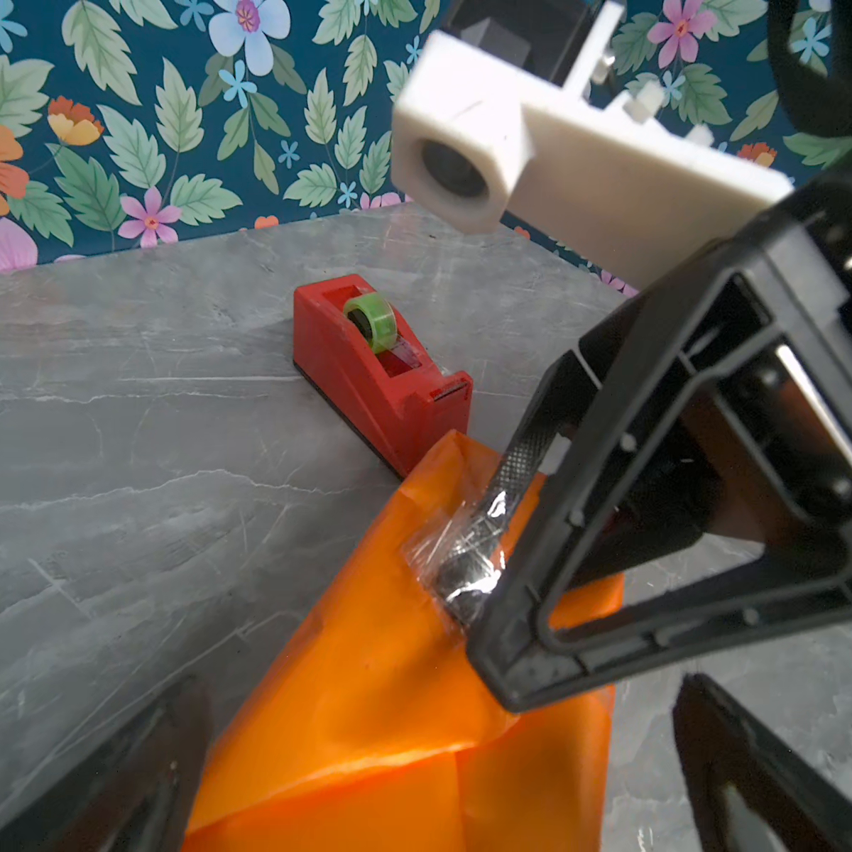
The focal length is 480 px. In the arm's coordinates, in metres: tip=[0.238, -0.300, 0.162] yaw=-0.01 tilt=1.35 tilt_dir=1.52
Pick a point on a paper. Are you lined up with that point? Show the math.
Paper: pixel (383, 701)
Spot straight below the gripper: (453, 696)
Error right in the image ~ -0.013 m
Error up in the image ~ 0.007 m
Image right, in the arm's axes = (cos(yaw), sin(yaw)) = (cos(-0.01), sin(-0.01)) = (1.000, -0.010)
Image up, in the arm's axes = (-sin(yaw), cos(yaw)) = (0.010, 1.000)
Move = error right * image right + error up * image up = -0.013 * (1.000, -0.010) + 0.007 * (0.010, 1.000) = (-0.013, 0.007) m
Target = tip + move = (0.238, -0.300) + (-0.013, 0.007) = (0.225, -0.293) m
Length of the move = sqrt((-0.013)**2 + 0.007**2) = 0.015 m
Lined up (within 0.02 m)? 0.015 < 0.02, so yes
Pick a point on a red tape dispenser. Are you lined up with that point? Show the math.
Red tape dispenser: pixel (375, 368)
Spot straight below the gripper: (453, 696)
Error right in the image ~ -0.037 m
Error up in the image ~ 0.232 m
Image right, in the arm's axes = (cos(yaw), sin(yaw)) = (cos(-0.01), sin(-0.01)) = (1.000, -0.010)
Image up, in the arm's axes = (-sin(yaw), cos(yaw)) = (0.010, 1.000)
Move = error right * image right + error up * image up = -0.037 * (1.000, -0.010) + 0.232 * (0.010, 1.000) = (-0.035, 0.232) m
Target = tip + move = (0.238, -0.300) + (-0.035, 0.232) = (0.203, -0.068) m
Length of the move = sqrt((-0.035)**2 + 0.232**2) = 0.235 m
Lined up (within 0.02 m)? 0.235 >= 0.02, so no
